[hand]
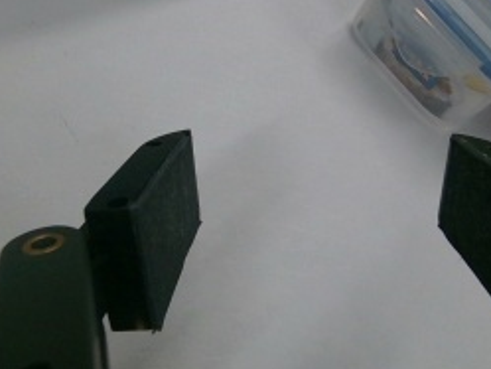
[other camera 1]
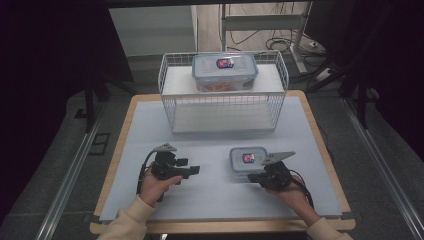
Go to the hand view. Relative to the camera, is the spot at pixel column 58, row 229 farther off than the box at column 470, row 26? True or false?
False.
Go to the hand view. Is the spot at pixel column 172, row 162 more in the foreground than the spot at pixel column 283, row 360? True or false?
True.
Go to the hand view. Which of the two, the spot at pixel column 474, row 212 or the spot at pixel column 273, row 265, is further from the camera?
The spot at pixel column 273, row 265.
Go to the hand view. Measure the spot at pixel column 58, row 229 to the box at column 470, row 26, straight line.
18.0 cm.
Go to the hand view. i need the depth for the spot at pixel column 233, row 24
20.4 cm.
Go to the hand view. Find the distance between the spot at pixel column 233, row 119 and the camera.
17.9 cm.
